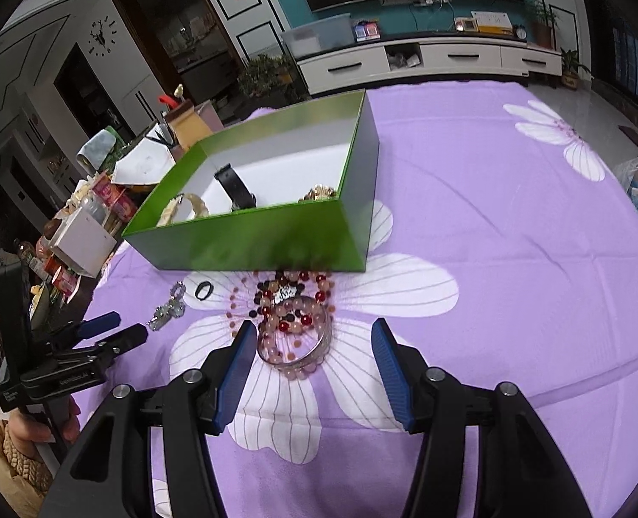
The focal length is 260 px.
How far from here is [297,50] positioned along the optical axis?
1.364 m

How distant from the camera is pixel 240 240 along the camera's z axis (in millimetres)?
201

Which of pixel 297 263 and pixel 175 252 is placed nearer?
pixel 297 263

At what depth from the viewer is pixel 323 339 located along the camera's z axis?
0.165m

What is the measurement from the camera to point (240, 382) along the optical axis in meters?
0.094

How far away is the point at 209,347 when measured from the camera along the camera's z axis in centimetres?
20.4

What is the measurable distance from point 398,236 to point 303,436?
0.555 ft

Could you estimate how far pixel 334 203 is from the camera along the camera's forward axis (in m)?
0.148

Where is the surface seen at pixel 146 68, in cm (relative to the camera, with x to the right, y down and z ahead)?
(-171.8, -191.1, 163.0)

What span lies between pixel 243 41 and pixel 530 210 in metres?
2.315

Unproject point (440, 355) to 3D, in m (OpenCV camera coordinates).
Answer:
(0.077, 0.061, 0.143)

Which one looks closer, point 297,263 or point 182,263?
point 297,263

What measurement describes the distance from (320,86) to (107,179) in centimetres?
163.6

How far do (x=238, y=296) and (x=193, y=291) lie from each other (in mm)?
66

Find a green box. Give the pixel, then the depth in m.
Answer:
(252,242), 0.198 m

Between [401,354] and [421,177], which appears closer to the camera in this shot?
[401,354]

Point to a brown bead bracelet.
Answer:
(320, 192)

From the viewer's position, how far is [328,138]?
1.059ft

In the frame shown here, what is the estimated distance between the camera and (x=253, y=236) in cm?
19.2
